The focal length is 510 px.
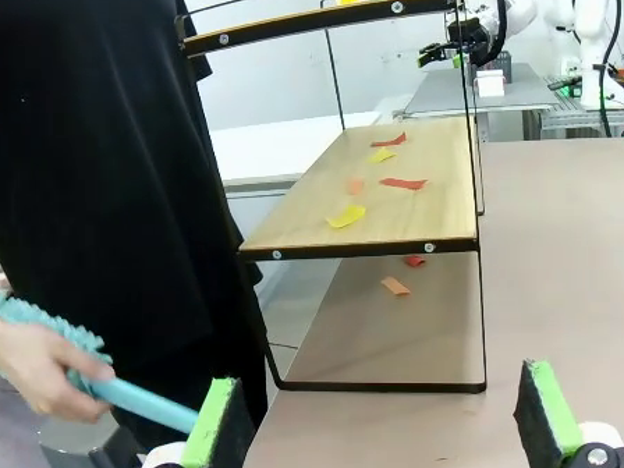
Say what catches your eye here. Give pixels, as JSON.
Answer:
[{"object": "turquoise duster", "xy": [53, 328]}]

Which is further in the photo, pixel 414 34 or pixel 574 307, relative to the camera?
pixel 414 34

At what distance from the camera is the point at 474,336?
0.508m

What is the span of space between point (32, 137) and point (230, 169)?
802 millimetres

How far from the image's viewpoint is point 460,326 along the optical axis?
20.81 inches

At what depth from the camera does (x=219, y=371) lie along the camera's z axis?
0.750 metres

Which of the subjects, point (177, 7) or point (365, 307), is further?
point (177, 7)

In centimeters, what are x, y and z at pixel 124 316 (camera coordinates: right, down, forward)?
(-23.5, 10.3, 59.9)

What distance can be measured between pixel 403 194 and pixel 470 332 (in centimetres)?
17.3

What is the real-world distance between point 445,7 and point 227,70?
2.247m

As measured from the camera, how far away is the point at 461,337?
0.509 metres

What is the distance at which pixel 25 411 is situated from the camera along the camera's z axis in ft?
5.948

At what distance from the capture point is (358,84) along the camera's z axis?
3339 millimetres

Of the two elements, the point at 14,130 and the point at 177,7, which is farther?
the point at 177,7

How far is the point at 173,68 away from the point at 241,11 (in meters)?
2.296

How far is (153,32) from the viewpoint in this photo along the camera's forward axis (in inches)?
23.49

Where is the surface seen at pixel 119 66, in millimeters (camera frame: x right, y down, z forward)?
(-233, -199, 555)

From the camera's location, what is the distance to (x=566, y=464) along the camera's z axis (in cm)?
8.8
